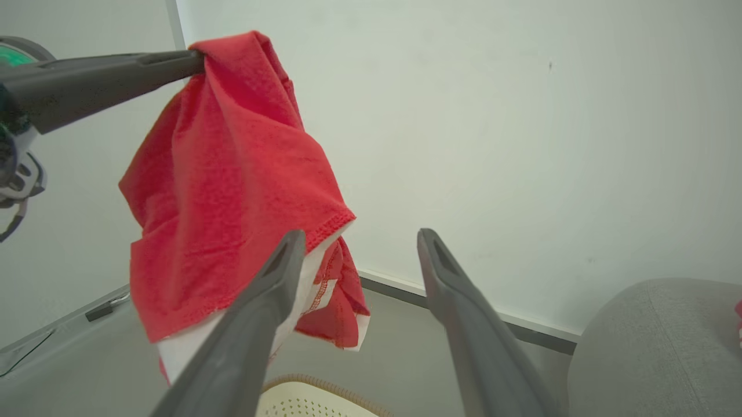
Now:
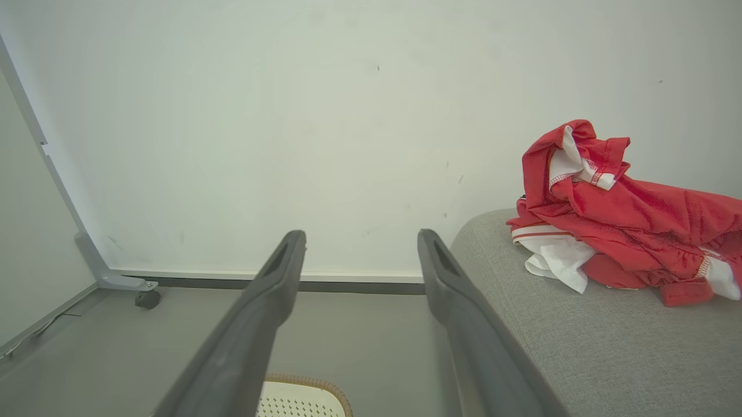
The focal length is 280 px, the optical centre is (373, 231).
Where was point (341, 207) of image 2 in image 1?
[460, 222]
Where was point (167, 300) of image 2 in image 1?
hidden
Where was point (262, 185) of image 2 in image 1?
[379, 182]
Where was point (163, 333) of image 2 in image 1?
hidden
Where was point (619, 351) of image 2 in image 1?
out of view
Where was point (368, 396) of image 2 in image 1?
out of view
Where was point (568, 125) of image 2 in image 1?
out of view
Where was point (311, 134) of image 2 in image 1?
[445, 135]
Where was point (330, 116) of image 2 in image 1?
[473, 118]
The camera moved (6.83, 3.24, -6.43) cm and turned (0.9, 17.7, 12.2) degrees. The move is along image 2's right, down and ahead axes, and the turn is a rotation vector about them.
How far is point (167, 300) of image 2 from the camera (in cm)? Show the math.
In image 1: hidden, so can't triangulate
Estimated depth ≈ 84.6 cm
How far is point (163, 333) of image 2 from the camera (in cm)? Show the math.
In image 1: hidden, so can't triangulate
Estimated depth ≈ 73.0 cm
